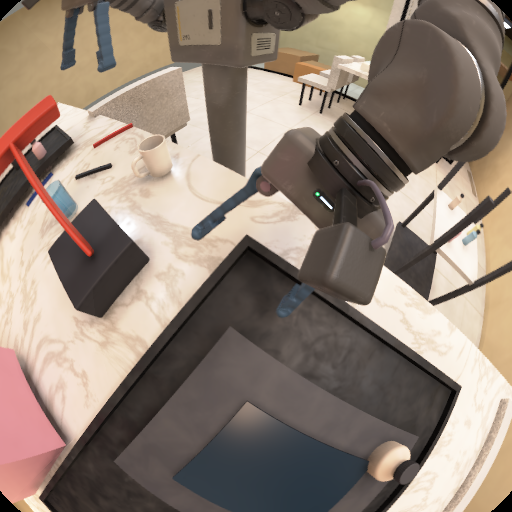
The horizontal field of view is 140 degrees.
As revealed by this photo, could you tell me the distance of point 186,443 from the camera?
170mm

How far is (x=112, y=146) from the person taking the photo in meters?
0.537

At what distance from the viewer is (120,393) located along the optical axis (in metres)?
0.218

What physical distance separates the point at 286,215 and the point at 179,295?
264 millimetres

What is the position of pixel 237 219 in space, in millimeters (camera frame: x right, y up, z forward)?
(-37, 74, 419)

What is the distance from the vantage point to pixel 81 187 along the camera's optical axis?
18.01 inches

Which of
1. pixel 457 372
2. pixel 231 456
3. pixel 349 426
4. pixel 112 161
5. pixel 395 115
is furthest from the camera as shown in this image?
pixel 112 161

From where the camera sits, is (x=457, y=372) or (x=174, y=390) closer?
(x=174, y=390)

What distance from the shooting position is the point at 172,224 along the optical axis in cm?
40.9

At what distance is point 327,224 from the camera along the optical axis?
140mm

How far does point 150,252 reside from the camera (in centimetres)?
38.0

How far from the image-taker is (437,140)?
0.065 m

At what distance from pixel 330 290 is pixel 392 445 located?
0.299 metres

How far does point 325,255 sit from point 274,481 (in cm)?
28.4

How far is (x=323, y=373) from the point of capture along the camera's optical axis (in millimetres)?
264

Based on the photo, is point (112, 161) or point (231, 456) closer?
point (231, 456)

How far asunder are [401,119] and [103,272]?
39.1 cm

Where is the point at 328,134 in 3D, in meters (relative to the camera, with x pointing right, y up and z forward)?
(0.047, 0.079, 0.115)

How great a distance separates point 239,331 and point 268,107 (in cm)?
271.1

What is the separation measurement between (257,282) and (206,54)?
0.615 m

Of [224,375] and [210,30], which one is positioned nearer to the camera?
[224,375]

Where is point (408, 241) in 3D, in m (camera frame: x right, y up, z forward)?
(1.135, 0.108, 1.271)

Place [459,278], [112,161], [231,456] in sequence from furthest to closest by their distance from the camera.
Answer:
[459,278] → [112,161] → [231,456]
